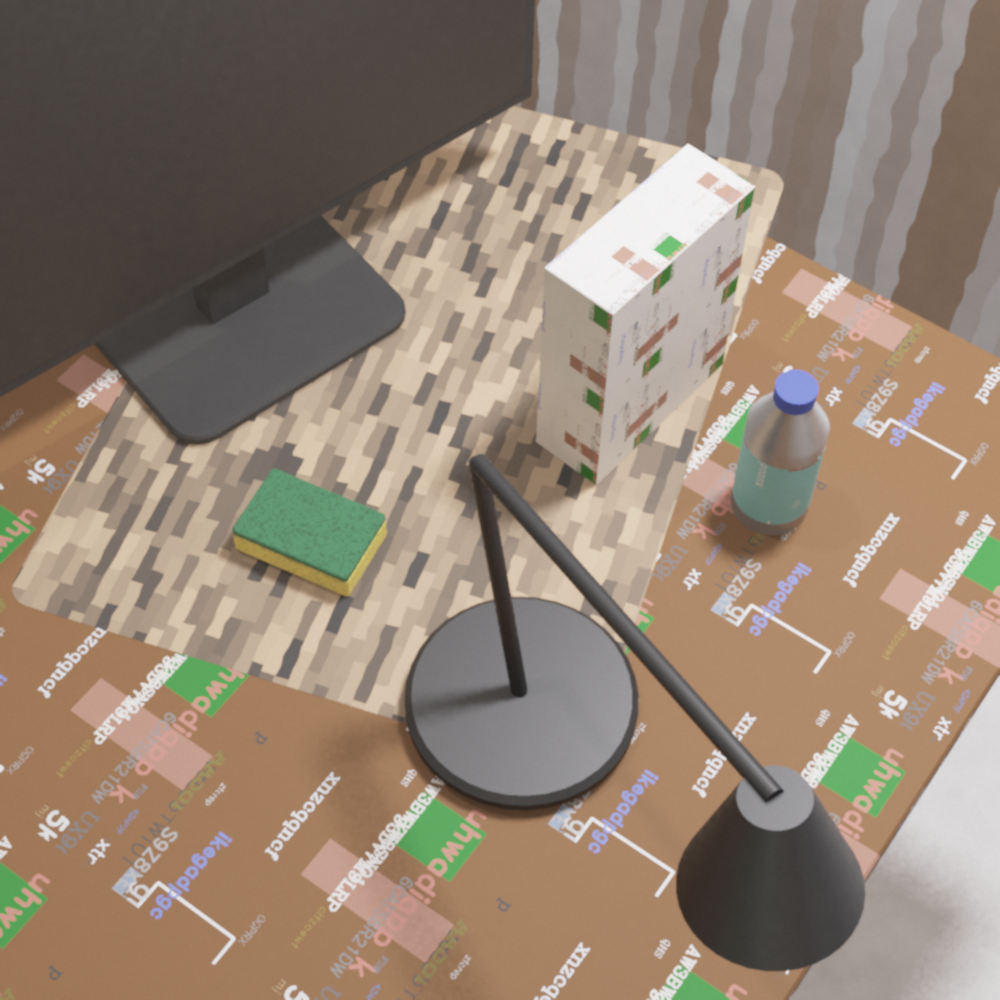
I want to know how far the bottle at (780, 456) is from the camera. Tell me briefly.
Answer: Roughly 133 cm.
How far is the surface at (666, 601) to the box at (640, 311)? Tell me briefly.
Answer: It comes to 22 cm.
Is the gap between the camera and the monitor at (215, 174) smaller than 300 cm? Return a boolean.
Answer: true
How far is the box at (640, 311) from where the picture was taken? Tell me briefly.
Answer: Depth: 130 cm.
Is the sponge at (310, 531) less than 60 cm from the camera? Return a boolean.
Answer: false
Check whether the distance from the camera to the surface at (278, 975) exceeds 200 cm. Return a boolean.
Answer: false
